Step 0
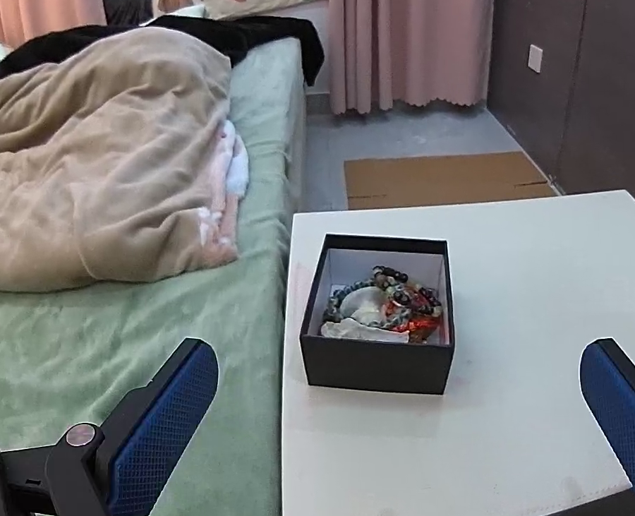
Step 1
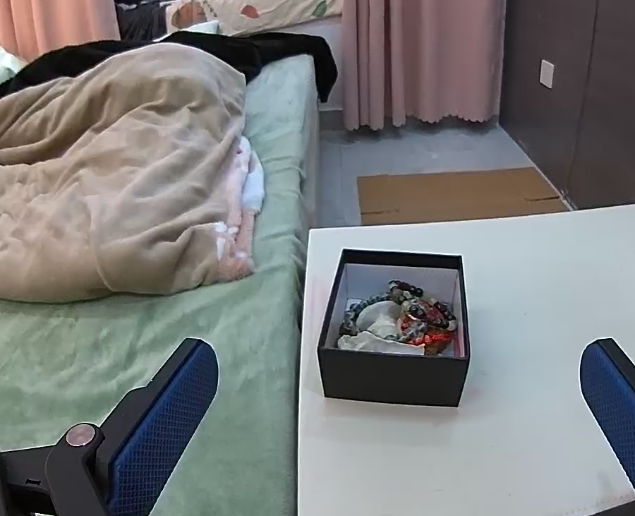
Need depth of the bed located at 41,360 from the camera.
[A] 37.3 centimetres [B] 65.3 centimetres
A
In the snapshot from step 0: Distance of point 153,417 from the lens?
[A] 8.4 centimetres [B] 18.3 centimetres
A
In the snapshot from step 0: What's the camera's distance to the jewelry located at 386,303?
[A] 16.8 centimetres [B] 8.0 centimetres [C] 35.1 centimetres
C
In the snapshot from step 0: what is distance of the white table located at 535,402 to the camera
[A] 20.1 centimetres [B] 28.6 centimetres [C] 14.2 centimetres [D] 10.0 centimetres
B
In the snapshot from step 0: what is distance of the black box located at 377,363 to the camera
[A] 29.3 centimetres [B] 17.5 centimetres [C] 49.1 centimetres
A
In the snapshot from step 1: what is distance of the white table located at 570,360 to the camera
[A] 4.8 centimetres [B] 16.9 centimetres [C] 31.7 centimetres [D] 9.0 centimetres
C
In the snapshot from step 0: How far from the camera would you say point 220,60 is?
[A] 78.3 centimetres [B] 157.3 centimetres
A
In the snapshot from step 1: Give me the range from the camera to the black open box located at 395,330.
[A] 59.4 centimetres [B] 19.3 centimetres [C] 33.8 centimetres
C
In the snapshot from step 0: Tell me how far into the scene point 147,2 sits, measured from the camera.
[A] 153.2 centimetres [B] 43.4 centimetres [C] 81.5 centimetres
A
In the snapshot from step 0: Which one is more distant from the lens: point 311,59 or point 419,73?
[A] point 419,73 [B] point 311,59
A
